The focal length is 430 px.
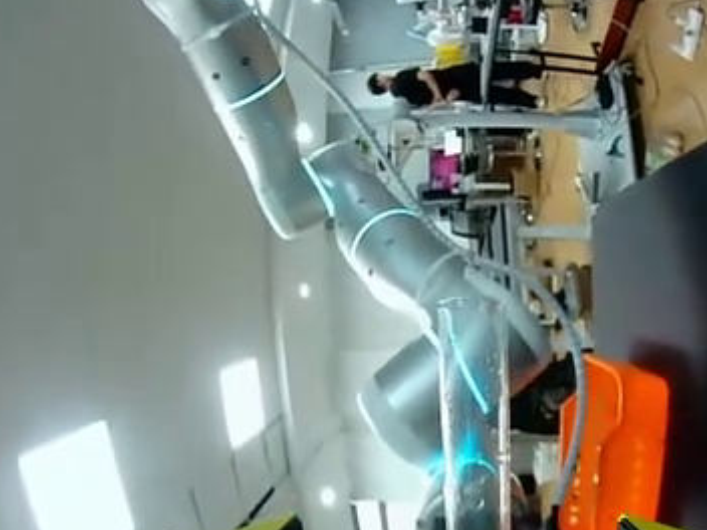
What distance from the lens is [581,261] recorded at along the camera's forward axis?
104.27 inches

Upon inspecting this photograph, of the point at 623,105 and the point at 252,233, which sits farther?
the point at 252,233

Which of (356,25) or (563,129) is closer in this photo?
(563,129)

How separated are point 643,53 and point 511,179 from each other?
9.423 ft

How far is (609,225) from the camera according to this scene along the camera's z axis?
53.4 centimetres

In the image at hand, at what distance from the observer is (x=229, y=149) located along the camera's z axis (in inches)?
132.67

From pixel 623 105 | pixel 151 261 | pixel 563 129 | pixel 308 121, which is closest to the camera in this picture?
pixel 623 105

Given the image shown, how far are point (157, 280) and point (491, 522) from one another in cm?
261.6

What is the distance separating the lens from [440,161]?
525.5cm

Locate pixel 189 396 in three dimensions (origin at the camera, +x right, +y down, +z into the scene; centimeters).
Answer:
(-109.5, 77.4, 254.4)

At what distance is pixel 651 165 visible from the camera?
1.554 meters

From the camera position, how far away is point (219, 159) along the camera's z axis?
10.545 ft

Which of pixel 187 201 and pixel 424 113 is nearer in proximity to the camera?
pixel 424 113

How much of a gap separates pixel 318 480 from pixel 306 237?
270.3 cm

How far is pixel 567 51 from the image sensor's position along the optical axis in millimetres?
2842

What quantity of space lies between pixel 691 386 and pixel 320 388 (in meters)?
4.749

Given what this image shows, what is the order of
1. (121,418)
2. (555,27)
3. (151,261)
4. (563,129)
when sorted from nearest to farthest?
(121,418), (563,129), (151,261), (555,27)

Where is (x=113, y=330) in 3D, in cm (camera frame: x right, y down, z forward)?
(-128.0, 25.0, 198.0)

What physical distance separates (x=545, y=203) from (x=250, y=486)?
3638 mm

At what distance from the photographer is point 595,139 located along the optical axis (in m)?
2.062

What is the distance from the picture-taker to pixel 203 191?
298.8 cm

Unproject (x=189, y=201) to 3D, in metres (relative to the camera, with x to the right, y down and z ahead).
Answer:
(-1.140, -0.479, 2.797)

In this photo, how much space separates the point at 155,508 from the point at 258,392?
154.1cm
